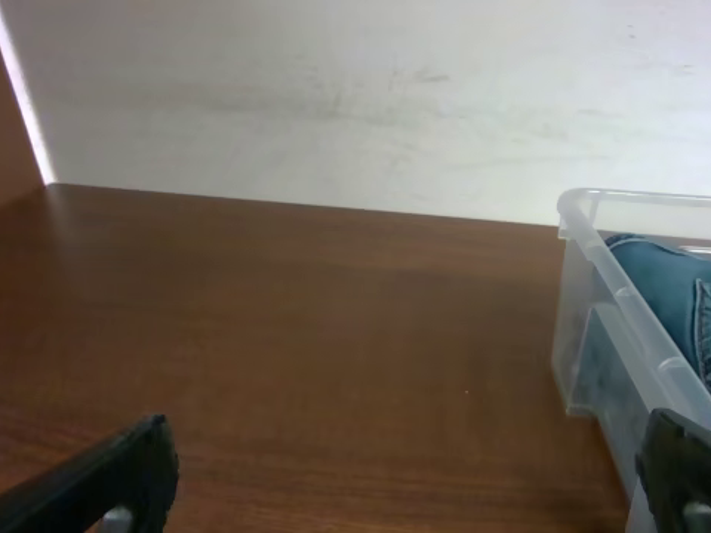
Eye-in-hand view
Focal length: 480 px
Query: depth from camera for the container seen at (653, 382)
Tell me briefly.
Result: Somewhere near 0.190 meters.
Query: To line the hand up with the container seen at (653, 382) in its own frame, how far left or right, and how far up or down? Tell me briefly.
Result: It's 0.096 meters right and 0.053 meters down.
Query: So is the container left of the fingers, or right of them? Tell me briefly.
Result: For the container, it's right.
